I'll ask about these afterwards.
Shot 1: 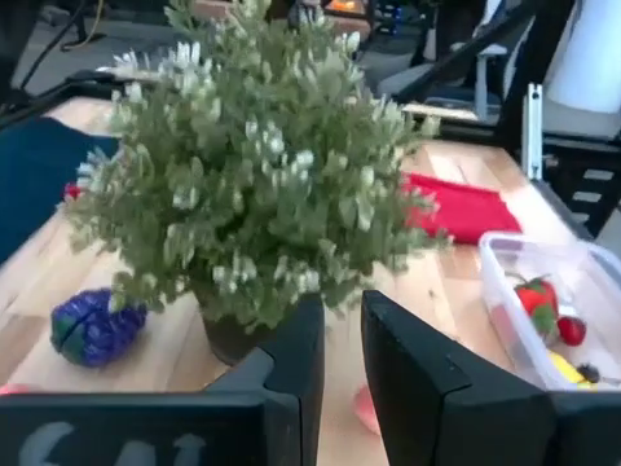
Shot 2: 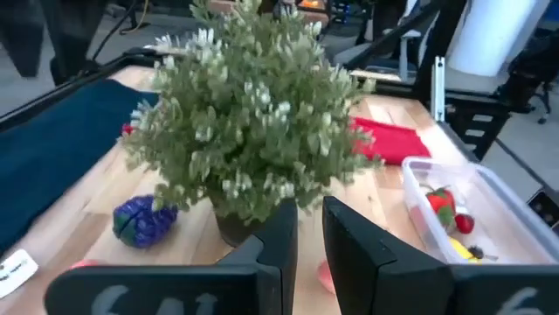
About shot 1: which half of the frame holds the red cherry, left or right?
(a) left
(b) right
b
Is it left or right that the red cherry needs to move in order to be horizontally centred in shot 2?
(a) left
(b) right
a
